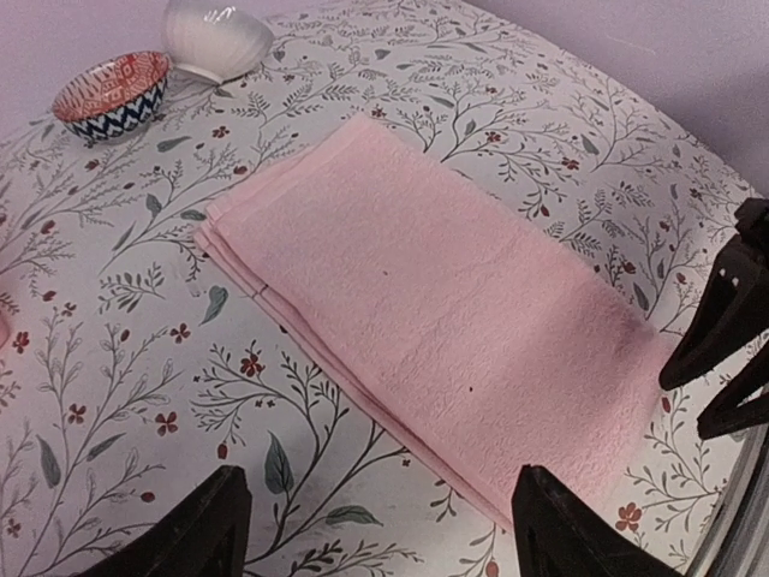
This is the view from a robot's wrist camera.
Operator: From the camera's viewpoint, does the small red-and-white patterned bowl @ (118,93) sit closer or farther than the floral table cover @ (148,378)?
Robot: farther
Operator: relative to the pink towel @ (458,323), is the small red-and-white patterned bowl @ (118,93) down or up in the photo
Robot: up
Operator: From what you can see on screen, is the floral table cover @ (148,378) up or down from the small red-and-white patterned bowl @ (118,93)?
Robot: down
Operator: which way should the gripper go, right or left, to line up with the floral table cover @ (148,378)?
Robot: left
Operator: Which way must the small red-and-white patterned bowl @ (118,93) move to reach the pink towel @ (458,323), left or right?
Robot: right
